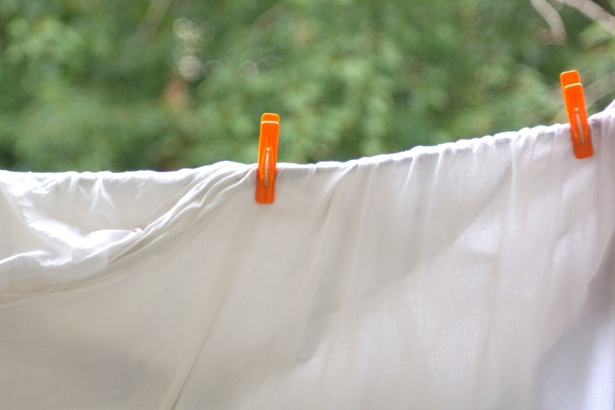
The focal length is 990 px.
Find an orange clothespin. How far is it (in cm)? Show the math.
Pixel: (267, 158)
Opposite edges: (264, 203), (270, 114)
Span in the image = sqrt((270 - 264)^2 + (203 - 114)^2) = 89 px
Physical span ≈ 7.4 cm
Depth = focal length * physical span / span in the image = 990 * 7.4 / 89 = 82.3 cm
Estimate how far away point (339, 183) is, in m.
0.829
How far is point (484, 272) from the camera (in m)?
0.838
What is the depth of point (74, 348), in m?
0.833
